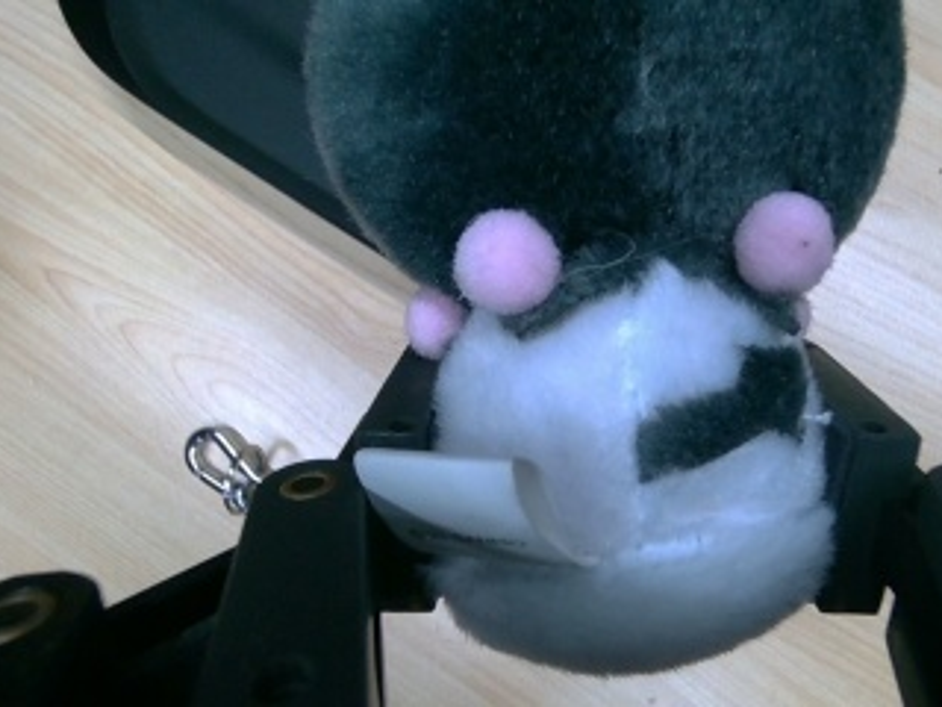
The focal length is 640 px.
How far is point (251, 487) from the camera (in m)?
0.279
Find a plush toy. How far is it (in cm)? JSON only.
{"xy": [604, 157], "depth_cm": 6.9}
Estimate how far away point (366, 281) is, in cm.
28.5
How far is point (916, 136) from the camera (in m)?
0.273
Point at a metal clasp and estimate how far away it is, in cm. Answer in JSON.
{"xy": [234, 478], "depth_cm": 28.4}
